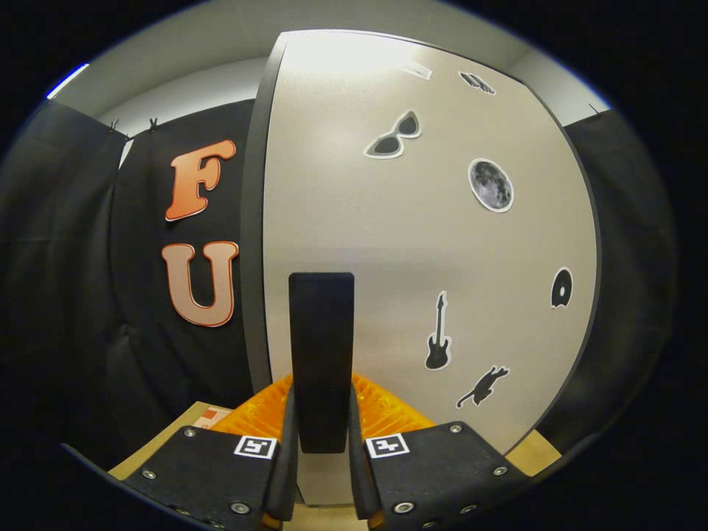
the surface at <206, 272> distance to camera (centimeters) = 68.8
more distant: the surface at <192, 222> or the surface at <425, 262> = surface at <192, 222>
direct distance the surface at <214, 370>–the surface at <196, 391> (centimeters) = 17.5
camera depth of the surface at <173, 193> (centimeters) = 68.9
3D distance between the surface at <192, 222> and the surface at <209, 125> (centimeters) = 51.1
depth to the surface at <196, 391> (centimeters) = 66.8
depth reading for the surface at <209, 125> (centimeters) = 71.1
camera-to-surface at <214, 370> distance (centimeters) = 68.5
